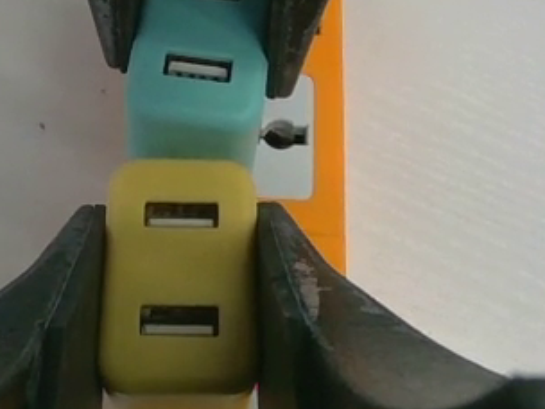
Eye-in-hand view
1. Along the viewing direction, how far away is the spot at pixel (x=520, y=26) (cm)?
25.1 centimetres, roughly.
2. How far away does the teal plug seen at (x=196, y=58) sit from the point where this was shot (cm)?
I'd say 14.0 centimetres.
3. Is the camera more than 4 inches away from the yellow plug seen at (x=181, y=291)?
Yes
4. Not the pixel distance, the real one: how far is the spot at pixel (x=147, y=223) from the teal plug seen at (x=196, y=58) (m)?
About 0.033 metres, straight-line.
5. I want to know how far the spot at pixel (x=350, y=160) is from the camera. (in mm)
The depth is 224 millimetres.
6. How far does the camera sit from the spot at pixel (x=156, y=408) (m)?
Close to 0.125 metres.
